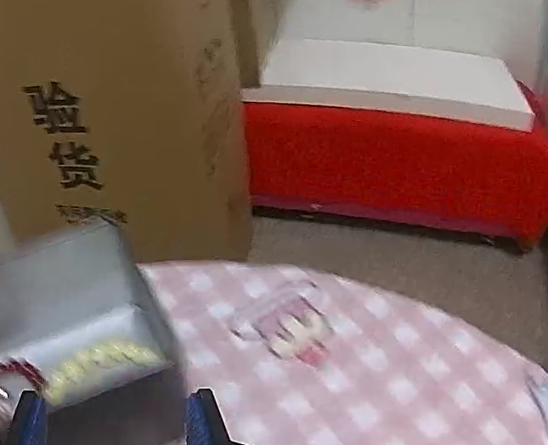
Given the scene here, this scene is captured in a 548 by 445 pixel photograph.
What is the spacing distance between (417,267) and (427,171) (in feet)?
0.81

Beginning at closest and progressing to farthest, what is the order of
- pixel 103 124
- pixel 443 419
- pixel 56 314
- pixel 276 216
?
1. pixel 443 419
2. pixel 56 314
3. pixel 103 124
4. pixel 276 216

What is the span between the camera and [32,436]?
0.294ft

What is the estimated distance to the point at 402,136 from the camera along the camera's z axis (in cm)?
115.2

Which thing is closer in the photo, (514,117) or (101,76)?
(101,76)

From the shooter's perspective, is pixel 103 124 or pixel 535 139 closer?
pixel 103 124

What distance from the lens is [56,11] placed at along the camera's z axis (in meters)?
0.69

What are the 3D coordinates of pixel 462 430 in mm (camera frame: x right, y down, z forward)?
(99, 96, 233)

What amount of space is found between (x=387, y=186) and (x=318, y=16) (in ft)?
1.65

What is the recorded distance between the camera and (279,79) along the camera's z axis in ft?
3.96

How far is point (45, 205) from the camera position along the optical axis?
983 mm

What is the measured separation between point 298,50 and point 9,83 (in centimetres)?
78.5

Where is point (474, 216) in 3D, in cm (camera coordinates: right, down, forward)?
(50.7, -2.5, 124.9)

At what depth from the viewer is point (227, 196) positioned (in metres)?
1.07

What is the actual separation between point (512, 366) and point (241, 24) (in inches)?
38.70

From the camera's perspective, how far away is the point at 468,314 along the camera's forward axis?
1187 mm

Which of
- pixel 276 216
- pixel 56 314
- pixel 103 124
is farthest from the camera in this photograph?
pixel 276 216

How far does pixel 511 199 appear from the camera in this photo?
1194 millimetres

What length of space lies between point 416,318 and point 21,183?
35.24 inches

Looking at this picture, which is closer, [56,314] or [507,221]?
[56,314]

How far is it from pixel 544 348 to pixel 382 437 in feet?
3.50

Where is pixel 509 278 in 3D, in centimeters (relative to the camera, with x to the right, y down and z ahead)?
(62.0, 12.5, 126.1)

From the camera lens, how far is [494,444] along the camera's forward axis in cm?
22.7
